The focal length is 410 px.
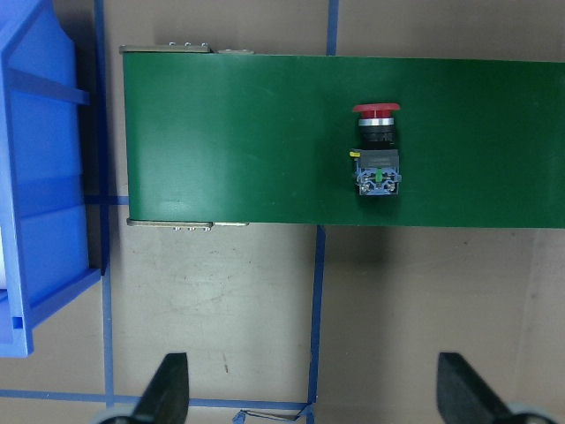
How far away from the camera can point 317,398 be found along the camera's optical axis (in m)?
0.485

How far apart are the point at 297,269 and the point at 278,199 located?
0.115 meters

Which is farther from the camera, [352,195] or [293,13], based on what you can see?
[293,13]

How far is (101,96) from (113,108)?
0.017m

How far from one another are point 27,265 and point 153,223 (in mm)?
106

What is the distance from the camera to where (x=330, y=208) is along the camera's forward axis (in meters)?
0.379

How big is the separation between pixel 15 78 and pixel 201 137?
14.8 centimetres

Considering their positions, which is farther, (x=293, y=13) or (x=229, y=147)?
(x=293, y=13)

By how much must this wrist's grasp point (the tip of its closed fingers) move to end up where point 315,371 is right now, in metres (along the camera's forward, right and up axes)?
(0.319, 0.024, -0.127)

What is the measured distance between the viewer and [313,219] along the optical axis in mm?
380

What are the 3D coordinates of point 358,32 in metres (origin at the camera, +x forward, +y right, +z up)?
(0.420, 0.076, 0.186)

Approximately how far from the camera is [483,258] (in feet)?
1.501

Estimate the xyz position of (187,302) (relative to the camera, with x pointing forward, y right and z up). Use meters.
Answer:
(0.468, -0.111, -0.102)

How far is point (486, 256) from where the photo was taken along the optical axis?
0.457 metres

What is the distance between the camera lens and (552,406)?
0.485 metres

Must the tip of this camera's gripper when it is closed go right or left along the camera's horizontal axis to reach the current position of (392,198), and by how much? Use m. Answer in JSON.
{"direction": "right", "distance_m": 0.087}

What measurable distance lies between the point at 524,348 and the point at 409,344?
0.442 feet

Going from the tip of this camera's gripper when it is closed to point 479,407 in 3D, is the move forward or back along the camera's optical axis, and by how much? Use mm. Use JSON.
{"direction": "back", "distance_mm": 47}

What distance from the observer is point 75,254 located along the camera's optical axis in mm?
427

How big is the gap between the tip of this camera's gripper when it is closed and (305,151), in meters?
0.241

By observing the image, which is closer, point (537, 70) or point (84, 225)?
point (537, 70)

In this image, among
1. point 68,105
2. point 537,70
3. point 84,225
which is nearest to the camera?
point 537,70

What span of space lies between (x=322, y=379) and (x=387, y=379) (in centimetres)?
7.7

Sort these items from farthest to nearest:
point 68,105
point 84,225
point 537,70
1. point 84,225
2. point 68,105
3. point 537,70

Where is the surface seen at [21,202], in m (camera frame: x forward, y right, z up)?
(0.333, -0.214, 0.009)

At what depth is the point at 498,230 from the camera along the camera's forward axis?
45.2 cm

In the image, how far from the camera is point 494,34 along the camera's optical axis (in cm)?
41.9
